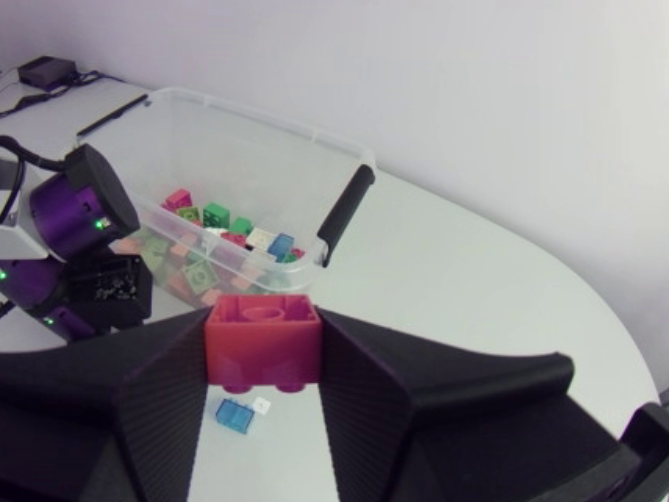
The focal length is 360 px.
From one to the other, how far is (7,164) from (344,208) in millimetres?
251

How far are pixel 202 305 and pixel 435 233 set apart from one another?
36.6cm

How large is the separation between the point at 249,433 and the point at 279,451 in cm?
3.4

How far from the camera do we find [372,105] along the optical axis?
0.574 meters

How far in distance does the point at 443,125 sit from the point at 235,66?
0.412 m

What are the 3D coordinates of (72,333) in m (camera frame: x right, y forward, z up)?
(-0.201, 0.219, -0.071)

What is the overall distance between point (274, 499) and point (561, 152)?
2.000 feet

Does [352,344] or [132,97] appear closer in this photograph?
[352,344]

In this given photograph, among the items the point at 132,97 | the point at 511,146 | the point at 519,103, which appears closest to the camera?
the point at 519,103

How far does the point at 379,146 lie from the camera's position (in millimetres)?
621

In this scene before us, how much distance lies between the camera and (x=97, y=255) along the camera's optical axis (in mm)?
221

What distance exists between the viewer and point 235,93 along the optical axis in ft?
2.163

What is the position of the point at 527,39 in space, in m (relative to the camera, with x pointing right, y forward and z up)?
(0.300, 0.398, 0.292)

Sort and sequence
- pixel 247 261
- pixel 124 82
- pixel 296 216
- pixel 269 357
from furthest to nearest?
pixel 124 82 → pixel 296 216 → pixel 247 261 → pixel 269 357

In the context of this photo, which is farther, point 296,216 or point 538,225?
point 538,225

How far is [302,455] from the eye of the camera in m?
0.305

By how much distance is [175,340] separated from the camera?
0.207 ft

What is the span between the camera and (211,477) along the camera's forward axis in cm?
27.1

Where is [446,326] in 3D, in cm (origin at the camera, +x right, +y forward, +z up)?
(14.6, 43.8, -9.7)

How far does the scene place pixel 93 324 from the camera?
22.4cm

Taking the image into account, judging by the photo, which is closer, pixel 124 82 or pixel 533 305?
pixel 533 305

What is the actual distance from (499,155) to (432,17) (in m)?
0.244

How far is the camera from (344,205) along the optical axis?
0.274m
